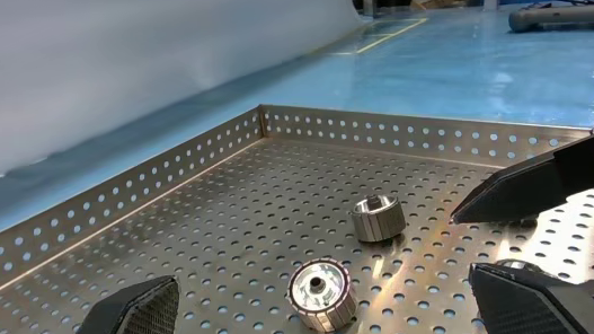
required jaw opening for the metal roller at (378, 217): 3 cm
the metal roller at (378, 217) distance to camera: 30 cm
